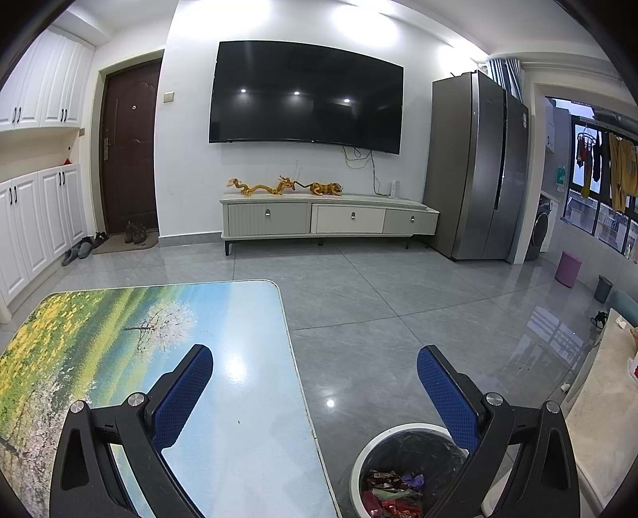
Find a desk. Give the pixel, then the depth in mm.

(247, 418), 207 mm

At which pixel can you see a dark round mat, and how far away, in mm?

Can't see any dark round mat.

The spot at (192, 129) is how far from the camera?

1467 mm.

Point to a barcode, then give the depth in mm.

Not visible.

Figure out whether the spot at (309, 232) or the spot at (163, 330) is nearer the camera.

The spot at (163, 330).

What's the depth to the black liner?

399 mm.

